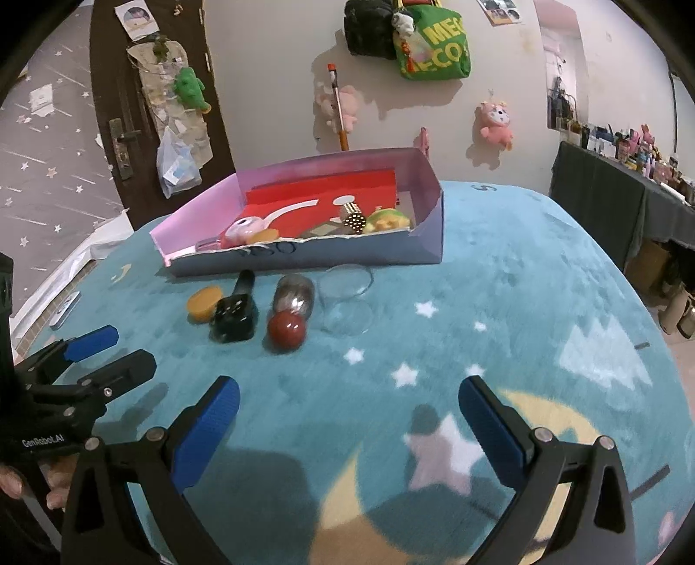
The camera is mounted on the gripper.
* **the spot at pixel (x=544, y=218) camera range:** 27.5 cm
* **estimated 3D distance, the spot at pixel (x=544, y=218) to the spot at pixel (x=223, y=396):** 39.4 cm
* **the spot at pixel (x=318, y=430) z-depth:** 13.0 cm
* **the spot at pixel (x=223, y=396) observed depth:** 9.4 cm
